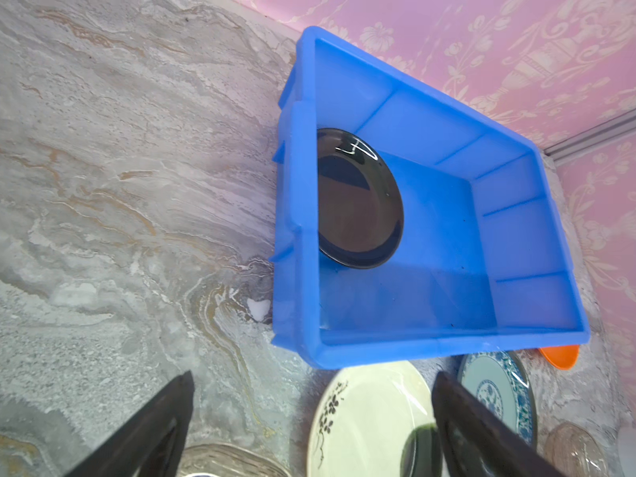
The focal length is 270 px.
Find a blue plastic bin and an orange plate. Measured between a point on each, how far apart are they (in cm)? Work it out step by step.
Blue plastic bin: pixel (473, 287), depth ≈ 37.2 cm
Orange plate: pixel (560, 355), depth ≈ 42.5 cm
Gap in the image plane ≈ 20.4 cm
Depth gap = 42.5 - 37.2 = 5.3 cm
Total distance = sqrt(gap in the image plane^2 + depth gap^2) = sqrt(20.4^2 + 5.3^2) = 21.1 cm
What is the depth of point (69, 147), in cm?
20.4
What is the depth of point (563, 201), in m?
0.616
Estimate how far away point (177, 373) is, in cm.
19.8
